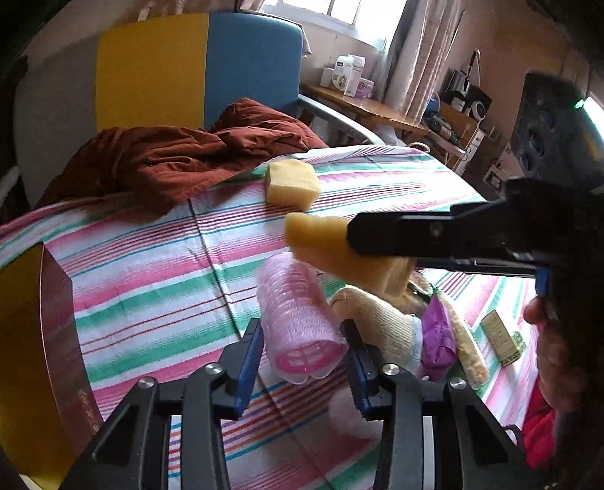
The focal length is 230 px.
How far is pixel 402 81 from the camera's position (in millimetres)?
1024

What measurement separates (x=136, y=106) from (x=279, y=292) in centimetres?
79.6

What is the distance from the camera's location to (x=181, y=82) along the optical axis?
0.497 meters

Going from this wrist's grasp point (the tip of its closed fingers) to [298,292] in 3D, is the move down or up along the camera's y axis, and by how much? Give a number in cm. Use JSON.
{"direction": "up", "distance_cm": 1.9}

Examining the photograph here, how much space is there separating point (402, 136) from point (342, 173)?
1023 mm

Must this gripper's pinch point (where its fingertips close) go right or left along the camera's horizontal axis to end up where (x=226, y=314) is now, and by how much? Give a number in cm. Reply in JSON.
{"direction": "left", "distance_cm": 5.6}

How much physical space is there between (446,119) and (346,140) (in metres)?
1.101

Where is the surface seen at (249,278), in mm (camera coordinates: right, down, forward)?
(-43, 12, 193)

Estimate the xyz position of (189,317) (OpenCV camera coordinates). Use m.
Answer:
(-0.084, 0.041, 0.157)

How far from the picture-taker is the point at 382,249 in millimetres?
92

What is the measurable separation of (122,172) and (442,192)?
58.4 cm

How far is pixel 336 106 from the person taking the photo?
0.849m

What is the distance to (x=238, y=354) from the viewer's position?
0.294ft

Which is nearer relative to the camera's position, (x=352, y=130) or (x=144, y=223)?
(x=144, y=223)

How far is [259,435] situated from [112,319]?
0.141 meters

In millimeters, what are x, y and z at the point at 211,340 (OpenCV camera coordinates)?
(-64, 55, 151)

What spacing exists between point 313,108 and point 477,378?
35.60 inches

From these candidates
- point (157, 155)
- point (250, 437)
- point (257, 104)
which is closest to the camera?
point (250, 437)

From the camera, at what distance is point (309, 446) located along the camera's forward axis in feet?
0.382

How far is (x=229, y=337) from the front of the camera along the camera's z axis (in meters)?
0.156

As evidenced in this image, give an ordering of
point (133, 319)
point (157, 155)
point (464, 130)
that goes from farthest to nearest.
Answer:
point (464, 130) > point (157, 155) > point (133, 319)

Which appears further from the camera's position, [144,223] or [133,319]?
[144,223]

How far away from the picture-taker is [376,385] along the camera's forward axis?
0.073 meters

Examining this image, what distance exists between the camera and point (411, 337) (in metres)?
0.144

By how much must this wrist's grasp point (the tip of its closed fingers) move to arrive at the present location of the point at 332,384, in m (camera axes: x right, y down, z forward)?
(0.023, 0.052, 0.019)

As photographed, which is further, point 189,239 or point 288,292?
point 189,239

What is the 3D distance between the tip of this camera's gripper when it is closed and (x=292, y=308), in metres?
0.018
